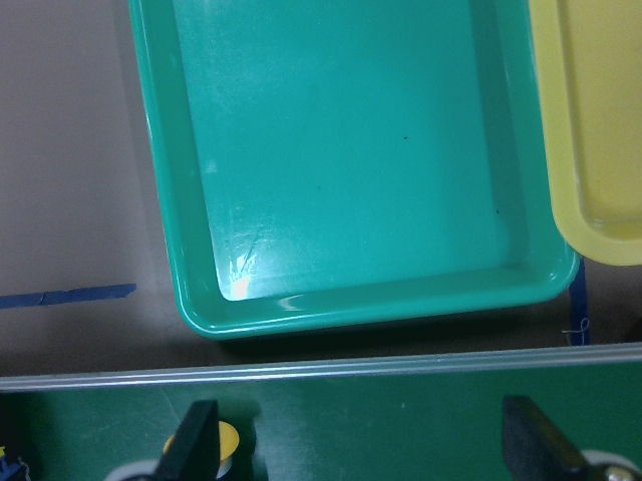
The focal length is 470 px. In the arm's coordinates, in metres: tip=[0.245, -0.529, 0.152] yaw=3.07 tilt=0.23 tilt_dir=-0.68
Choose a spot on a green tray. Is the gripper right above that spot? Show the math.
Green tray: pixel (348, 147)
Spot straight below the gripper: (385, 330)
Offset right in the image ≈ -0.020 m
Offset up in the image ≈ 0.122 m
Image right, in the arm's axes = (cos(yaw), sin(yaw)) = (cos(3.07), sin(3.07)) = (-0.997, 0.072)
Image up, in the arm's axes = (-sin(yaw), cos(yaw)) = (-0.072, -0.997)
Move = offset right × image right + offset up × image up = -0.020 × (-0.997, 0.072) + 0.122 × (-0.072, -0.997) = (0.011, -0.123) m
Goal = tip + move = (0.245, -0.529) + (0.011, -0.123) = (0.256, -0.652) m
Length of the move = √(0.011² + (-0.123)²) = 0.123 m
Lined up (within 0.02 m)? 0.123 ≥ 0.02, so no
